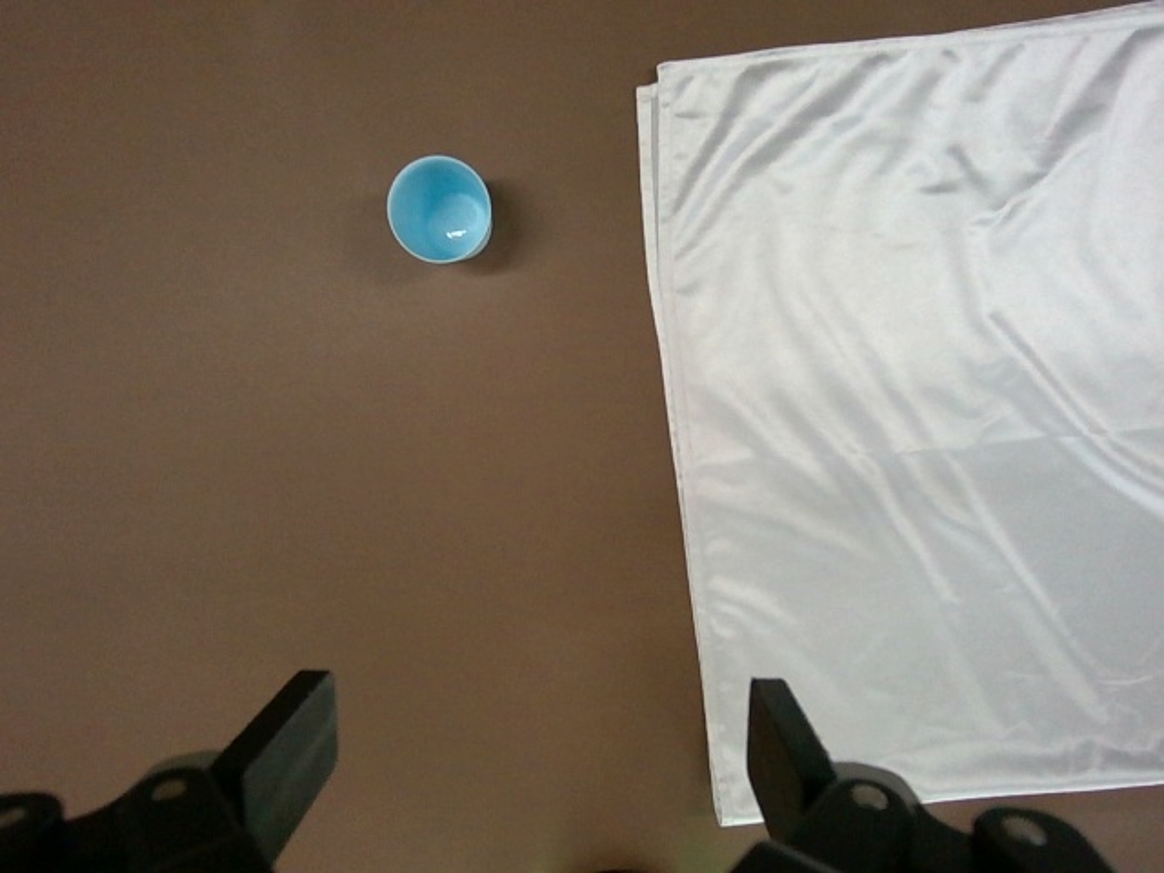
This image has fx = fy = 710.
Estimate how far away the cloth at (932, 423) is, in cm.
64.5
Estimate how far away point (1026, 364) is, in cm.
61.5
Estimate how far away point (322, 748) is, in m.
0.145
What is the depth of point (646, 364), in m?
0.616
